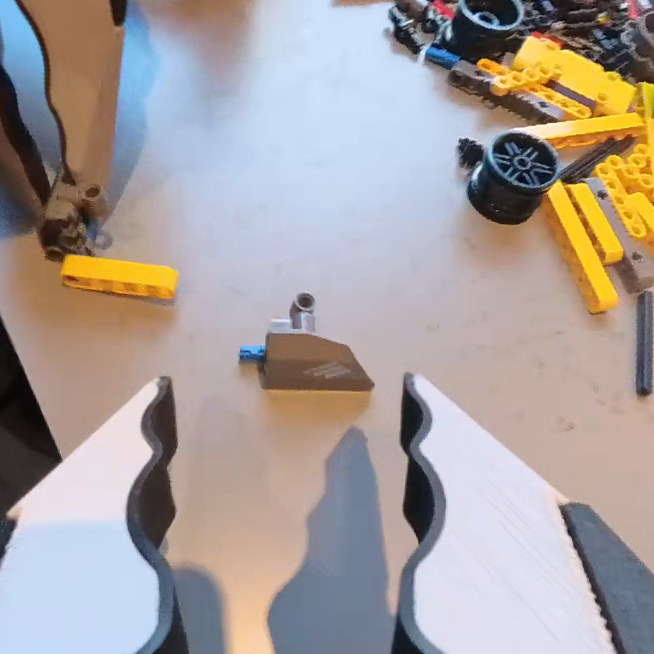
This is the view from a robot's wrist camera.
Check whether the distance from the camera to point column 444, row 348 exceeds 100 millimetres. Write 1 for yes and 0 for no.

1

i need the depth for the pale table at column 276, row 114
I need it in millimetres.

266 millimetres

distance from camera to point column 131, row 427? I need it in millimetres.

109 millimetres

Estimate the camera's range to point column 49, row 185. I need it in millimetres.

204 millimetres

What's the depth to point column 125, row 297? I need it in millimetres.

203 millimetres

